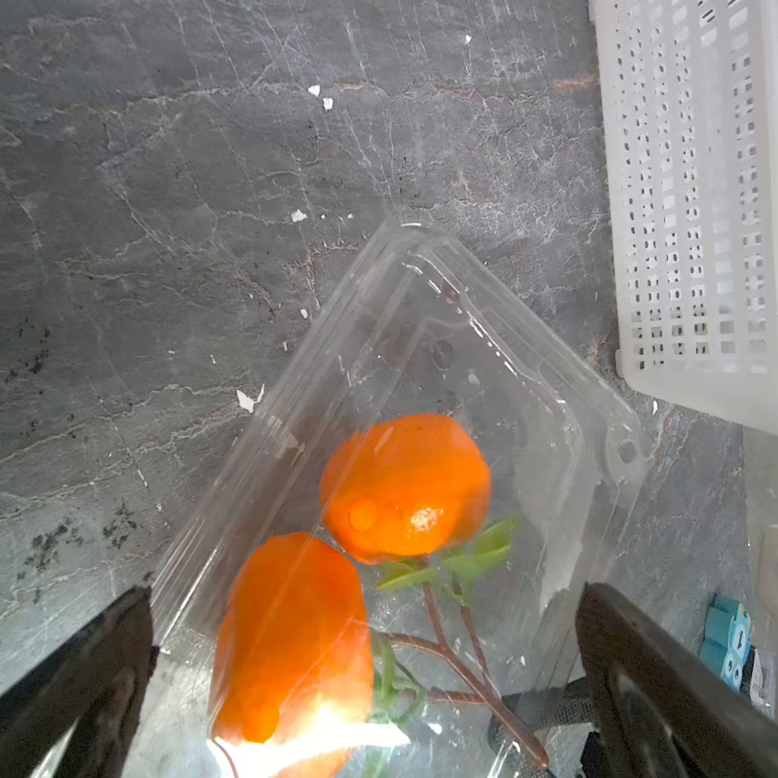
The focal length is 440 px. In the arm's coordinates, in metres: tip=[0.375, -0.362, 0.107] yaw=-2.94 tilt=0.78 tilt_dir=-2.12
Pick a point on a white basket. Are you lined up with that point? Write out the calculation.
White basket: at (741, 87)
Going straight down, the gripper lands at: (241, 527)
Offset right in the picture ≈ 0.212 m
Offset up in the picture ≈ 0.188 m
Picture right, in the arm's axes = (cos(yaw), sin(yaw)) = (cos(-2.94), sin(-2.94)) = (-0.980, -0.200)
Picture up, in the arm's axes = (-sin(yaw), cos(yaw)) = (0.200, -0.980)
Move = offset right × picture right + offset up × picture up = 0.212 × (-0.980, -0.200) + 0.188 × (0.200, -0.980) = (-0.170, -0.227) m
New position = tip + move = (0.375, -0.362) + (-0.170, -0.227) = (0.205, -0.589) m
Length of the move = √((-0.170)² + (-0.227)²) = 0.284 m
Lined up (within 0.02 m)? 0.284 ≥ 0.02, so no
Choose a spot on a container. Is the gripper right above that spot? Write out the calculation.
Container: at (425, 344)
Going straight down, the gripper lands at: (241, 527)
Offset right in the picture ≈ 0.091 m
Offset up in the picture ≈ 0.072 m
Picture right, in the arm's axes = (cos(yaw), sin(yaw)) = (cos(-2.94), sin(-2.94)) = (-0.980, -0.200)
Picture up, in the arm's axes = (-sin(yaw), cos(yaw)) = (0.200, -0.980)
Move = offset right × picture right + offset up × picture up = 0.091 × (-0.980, -0.200) + 0.072 × (0.200, -0.980) = (-0.075, -0.089) m
New position = tip + move = (0.375, -0.362) + (-0.075, -0.089) = (0.300, -0.451) m
Length of the move = √((-0.075)² + (-0.089)²) = 0.116 m
Lined up (within 0.02 m)? 0.116 ≥ 0.02, so no
